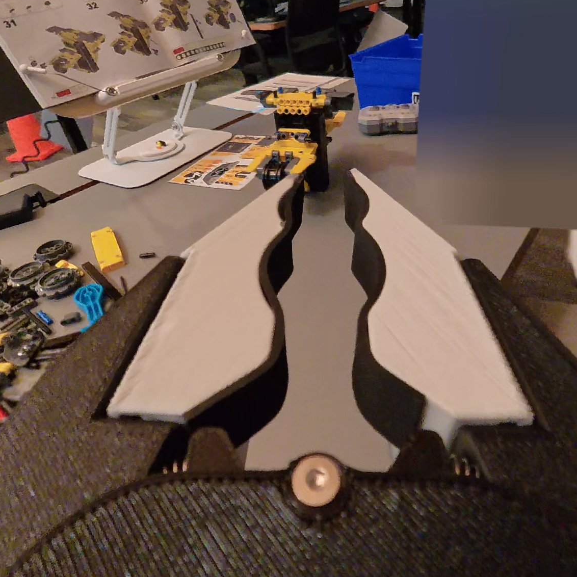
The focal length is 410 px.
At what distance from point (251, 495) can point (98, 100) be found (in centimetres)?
58.4

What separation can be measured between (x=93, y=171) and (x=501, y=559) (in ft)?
2.461

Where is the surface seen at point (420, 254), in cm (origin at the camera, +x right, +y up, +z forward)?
(3.2, 0.9, 9.4)

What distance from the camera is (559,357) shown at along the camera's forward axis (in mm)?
72

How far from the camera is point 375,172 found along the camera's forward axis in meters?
0.536

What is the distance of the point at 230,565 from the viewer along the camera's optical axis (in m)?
0.052

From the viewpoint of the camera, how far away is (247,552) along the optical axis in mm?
52

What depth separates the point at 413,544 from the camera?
51 mm

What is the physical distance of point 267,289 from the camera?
0.089 meters

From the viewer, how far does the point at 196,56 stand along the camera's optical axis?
1.912 feet

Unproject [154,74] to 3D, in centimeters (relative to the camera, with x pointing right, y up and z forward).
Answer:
(-18.4, 30.4, 54.2)

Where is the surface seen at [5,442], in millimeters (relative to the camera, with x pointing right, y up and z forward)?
(-40, -21, 68)

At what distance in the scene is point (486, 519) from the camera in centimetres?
5.2

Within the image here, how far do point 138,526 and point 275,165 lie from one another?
16.39 inches

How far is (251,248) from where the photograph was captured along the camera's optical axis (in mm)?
99
